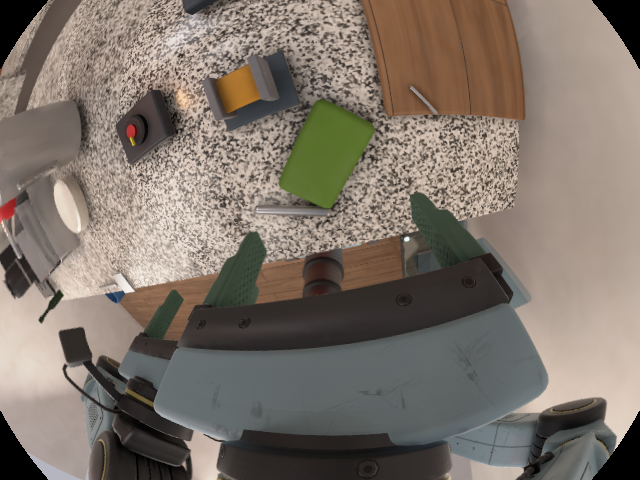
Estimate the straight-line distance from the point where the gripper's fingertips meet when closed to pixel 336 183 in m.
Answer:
0.197

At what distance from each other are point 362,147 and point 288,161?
0.376ft

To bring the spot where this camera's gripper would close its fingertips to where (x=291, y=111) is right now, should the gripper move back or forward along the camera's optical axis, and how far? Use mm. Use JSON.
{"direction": "forward", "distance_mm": 143}

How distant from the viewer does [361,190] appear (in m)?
0.364

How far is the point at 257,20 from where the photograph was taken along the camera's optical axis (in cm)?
20.5

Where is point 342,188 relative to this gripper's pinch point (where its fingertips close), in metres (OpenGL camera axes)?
(0.027, 0.073, -0.195)

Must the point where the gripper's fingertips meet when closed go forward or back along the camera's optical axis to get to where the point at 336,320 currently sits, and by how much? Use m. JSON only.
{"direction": "back", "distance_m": 0.094}

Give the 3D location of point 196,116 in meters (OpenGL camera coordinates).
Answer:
(-0.213, 0.213, -0.293)

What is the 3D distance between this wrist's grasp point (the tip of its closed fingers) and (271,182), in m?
0.246

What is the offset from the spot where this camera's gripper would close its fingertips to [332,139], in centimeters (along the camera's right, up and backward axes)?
(0.9, 13.5, -14.3)

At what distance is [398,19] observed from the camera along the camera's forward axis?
0.185 meters

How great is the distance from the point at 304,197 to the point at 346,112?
0.150 meters

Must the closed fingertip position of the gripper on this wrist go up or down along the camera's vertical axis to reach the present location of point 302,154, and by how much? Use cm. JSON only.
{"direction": "up", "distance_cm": 11.7}

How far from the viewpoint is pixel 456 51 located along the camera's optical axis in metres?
0.199

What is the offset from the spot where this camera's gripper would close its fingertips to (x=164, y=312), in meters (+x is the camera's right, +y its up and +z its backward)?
(-0.195, -0.097, -0.052)

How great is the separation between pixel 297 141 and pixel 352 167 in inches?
3.64

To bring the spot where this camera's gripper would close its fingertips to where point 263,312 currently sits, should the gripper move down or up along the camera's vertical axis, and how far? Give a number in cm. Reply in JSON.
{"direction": "down", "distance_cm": 3.5}

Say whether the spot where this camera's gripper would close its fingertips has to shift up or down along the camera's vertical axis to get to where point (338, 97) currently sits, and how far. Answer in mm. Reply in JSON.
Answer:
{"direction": "up", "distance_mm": 204}

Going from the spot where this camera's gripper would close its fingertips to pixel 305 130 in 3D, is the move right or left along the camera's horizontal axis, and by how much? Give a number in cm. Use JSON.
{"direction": "left", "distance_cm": 3.1}

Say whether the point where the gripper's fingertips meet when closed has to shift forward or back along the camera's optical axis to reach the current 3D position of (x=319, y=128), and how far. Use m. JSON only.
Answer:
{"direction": "forward", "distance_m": 0.134}
